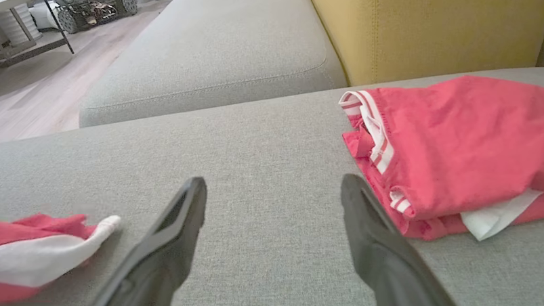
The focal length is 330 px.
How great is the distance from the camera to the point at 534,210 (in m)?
0.24

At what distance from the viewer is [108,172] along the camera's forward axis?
1.235ft

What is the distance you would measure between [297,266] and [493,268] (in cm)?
13.1

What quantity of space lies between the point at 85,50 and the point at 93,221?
2.56m

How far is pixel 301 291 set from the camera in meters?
0.23

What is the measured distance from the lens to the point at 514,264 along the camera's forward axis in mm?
218

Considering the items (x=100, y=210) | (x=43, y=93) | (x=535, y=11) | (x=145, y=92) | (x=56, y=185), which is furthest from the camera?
(x=43, y=93)

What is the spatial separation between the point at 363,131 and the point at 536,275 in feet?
0.55

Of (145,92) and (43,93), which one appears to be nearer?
(145,92)

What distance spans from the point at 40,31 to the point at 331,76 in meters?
3.70

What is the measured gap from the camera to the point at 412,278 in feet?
0.24

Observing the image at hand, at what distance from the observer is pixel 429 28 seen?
0.53m

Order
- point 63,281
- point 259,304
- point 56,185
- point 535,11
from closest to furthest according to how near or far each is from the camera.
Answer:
point 259,304
point 63,281
point 56,185
point 535,11

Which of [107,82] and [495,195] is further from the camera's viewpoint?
[107,82]

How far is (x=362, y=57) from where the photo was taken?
23.90 inches

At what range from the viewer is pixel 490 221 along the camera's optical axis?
0.23 m

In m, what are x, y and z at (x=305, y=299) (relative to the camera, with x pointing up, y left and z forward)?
(-0.099, -0.022, 0.222)

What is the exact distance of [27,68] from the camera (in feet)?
7.67

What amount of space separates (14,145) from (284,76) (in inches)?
18.56

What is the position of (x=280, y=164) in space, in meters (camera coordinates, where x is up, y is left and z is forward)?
(-0.012, -0.008, 0.332)

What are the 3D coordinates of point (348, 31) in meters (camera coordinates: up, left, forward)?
(0.231, -0.145, 0.637)

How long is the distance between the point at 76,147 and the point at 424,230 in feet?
1.45

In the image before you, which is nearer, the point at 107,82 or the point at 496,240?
the point at 496,240
